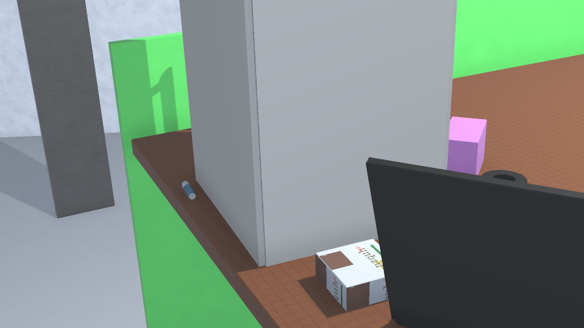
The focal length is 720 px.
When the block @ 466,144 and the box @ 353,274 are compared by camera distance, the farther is the block.
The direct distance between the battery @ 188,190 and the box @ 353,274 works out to 339 millimeters.
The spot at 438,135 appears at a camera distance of 875 millimeters.
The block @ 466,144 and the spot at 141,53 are 559 millimeters apart.
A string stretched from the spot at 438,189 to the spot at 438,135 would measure 313 millimeters.
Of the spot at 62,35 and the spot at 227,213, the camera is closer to the spot at 227,213.
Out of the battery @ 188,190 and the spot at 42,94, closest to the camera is the battery @ 188,190.
